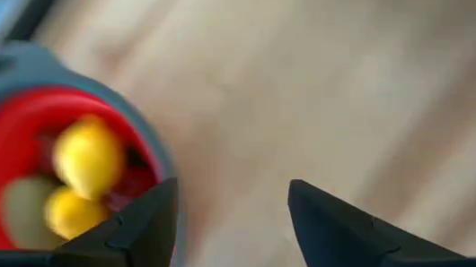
how far do the fingers have to go forward to get to the yellow lemon at x=74, y=214
Answer in millimetres. 86mm ahead.
Camera view: the yellow lemon at x=74, y=214 left or right of the gripper? Left, that's it.
gripper has to go left to reach the red bowl at x=1, y=150? Yep.
How far in front of the end effector tip, along its axis, is the red bowl at x=1, y=150? Answer in millimetres. Estimated 125mm.
Given the wrist camera frame, should the end effector be moved up or down to point directly at the yellow lemon at x=74, y=214? It has to go down to point at the yellow lemon at x=74, y=214.
